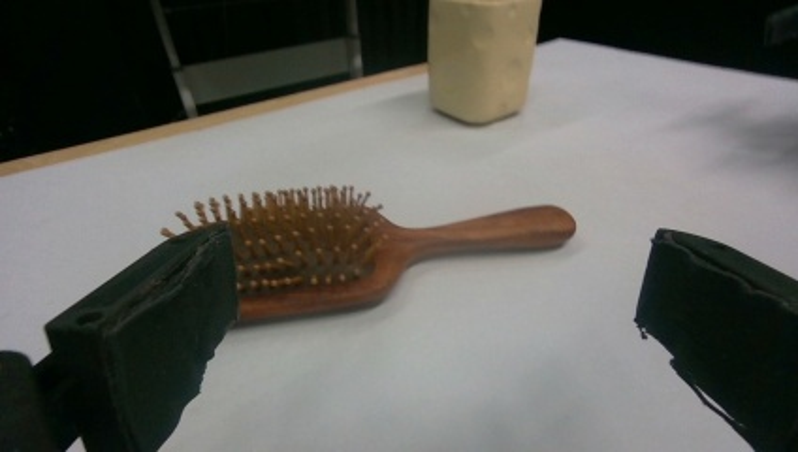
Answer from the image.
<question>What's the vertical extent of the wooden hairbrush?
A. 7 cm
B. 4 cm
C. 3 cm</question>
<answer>B. 4 cm</answer>
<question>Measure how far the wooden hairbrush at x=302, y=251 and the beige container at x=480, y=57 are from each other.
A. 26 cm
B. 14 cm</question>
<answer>A. 26 cm</answer>
